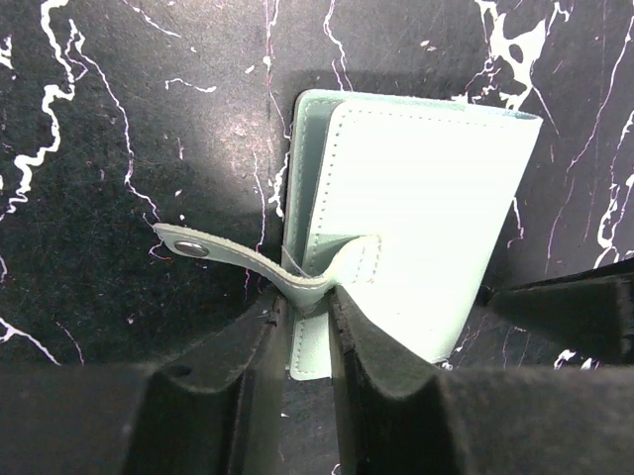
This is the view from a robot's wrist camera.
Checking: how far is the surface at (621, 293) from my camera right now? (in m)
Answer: 0.187 m, roughly.
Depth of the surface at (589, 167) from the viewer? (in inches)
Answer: Depth: 8.2 in.
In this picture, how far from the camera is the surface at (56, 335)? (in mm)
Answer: Approximately 124 mm.
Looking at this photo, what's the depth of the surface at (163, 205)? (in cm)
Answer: 12.2 cm or so.
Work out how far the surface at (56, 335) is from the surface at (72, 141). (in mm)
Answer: approx 59 mm
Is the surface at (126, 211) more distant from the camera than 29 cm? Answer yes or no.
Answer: no
